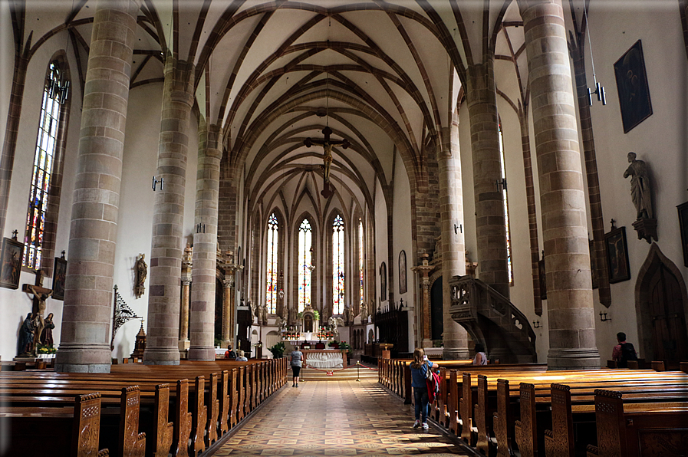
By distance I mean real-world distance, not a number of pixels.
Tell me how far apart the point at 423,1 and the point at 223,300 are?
14.3 metres

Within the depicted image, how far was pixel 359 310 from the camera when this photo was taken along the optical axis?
1389 inches

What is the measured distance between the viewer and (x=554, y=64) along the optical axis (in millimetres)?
8852

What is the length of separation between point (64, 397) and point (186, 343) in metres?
15.1

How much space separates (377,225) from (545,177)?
23.1 metres

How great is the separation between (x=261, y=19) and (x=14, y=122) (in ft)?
25.8

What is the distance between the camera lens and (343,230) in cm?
3900

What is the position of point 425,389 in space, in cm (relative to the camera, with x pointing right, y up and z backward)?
(121, -239, -786)

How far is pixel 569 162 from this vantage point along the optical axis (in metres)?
8.43

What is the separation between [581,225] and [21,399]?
24.9 feet

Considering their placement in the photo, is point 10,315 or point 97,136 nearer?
point 97,136

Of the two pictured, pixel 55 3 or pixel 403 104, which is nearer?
pixel 55 3

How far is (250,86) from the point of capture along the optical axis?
19.4 m

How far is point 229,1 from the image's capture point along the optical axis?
49.3 feet

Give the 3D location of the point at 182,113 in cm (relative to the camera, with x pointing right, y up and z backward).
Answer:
(-400, 285, -1316)

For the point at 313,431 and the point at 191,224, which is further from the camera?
the point at 191,224

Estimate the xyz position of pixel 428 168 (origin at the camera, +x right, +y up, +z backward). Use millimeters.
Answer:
(3676, 2623, -23078)

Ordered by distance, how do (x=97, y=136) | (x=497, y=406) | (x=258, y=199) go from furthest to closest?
1. (x=258, y=199)
2. (x=97, y=136)
3. (x=497, y=406)

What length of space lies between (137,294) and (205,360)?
5022mm

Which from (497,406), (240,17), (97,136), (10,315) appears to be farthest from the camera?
(240,17)

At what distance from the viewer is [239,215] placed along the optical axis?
26203 millimetres

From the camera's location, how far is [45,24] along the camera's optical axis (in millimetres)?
14414

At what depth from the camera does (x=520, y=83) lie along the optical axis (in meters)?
16.7
